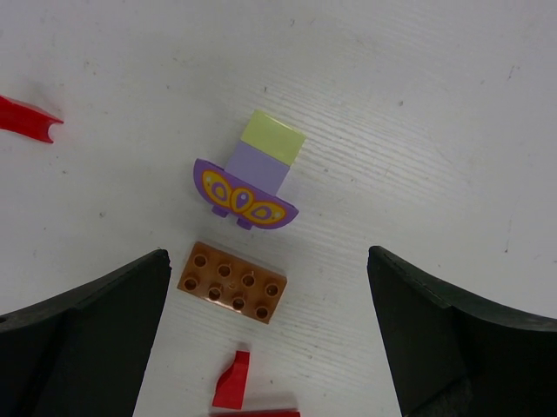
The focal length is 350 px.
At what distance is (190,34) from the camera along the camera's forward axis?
20.9cm

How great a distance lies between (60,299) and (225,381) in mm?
155

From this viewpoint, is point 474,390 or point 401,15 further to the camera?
point 401,15

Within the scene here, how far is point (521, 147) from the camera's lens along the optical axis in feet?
0.744

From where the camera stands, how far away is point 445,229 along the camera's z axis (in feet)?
0.753

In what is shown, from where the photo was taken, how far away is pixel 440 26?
216 mm

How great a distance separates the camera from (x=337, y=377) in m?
0.236

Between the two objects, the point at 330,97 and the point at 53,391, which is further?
the point at 330,97

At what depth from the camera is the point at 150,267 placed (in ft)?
0.411

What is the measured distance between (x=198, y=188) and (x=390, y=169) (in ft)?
0.401

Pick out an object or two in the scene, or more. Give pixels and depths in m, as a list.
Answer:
- orange-brown lego (232, 282): 0.215 m
- red lego (231, 380): 0.219 m

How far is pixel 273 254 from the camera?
22.6 cm

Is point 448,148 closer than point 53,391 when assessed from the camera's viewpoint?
No

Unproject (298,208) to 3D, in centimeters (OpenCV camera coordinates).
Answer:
(1.2, -0.2, 22.3)

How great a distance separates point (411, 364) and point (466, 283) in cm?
16.1

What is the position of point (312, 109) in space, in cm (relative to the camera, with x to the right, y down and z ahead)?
(2.1, -6.5, 21.7)

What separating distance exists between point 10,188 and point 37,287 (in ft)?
0.214

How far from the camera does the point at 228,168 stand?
0.615 ft
